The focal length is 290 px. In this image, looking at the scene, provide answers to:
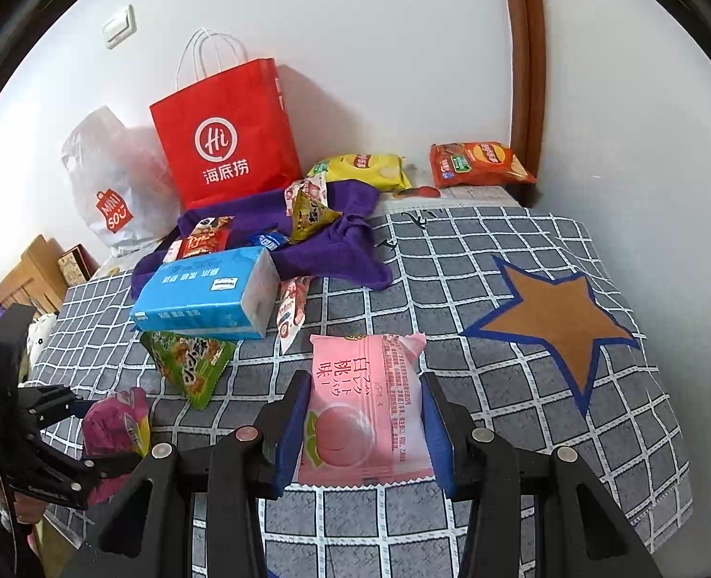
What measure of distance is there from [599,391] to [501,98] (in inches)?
22.31

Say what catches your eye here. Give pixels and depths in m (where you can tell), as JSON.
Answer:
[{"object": "green snack packet", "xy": [189, 366], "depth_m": 0.222}, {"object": "translucent white plastic bag", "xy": [113, 185]}, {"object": "purple cloth-lined tray", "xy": [341, 247], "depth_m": 0.303}, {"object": "red paper bag", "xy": [227, 133], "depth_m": 0.413}, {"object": "yellow crisp bag", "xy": [364, 168], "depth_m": 0.487}, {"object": "pink peach-flavoured packet", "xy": [364, 399], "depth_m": 0.102}]

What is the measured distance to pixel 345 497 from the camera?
0.507 feet

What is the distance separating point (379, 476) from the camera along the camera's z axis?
0.089 metres

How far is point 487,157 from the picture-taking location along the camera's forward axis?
473 mm

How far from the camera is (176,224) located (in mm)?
521

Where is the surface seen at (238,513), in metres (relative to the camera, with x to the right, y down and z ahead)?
(-0.026, 0.048, 0.046)

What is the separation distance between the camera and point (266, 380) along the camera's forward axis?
0.236 metres

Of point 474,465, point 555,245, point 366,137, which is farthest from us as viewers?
point 366,137

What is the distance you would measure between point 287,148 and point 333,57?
0.664 ft

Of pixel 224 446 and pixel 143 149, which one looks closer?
pixel 224 446

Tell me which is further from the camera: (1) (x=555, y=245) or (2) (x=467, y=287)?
(1) (x=555, y=245)

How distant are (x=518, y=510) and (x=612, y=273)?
458 mm

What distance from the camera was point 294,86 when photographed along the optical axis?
45.3cm

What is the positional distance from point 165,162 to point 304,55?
359mm

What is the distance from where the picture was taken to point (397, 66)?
1.408 ft

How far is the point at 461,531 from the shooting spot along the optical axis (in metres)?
0.121

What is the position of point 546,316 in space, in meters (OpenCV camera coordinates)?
(0.180, 0.024, 0.234)
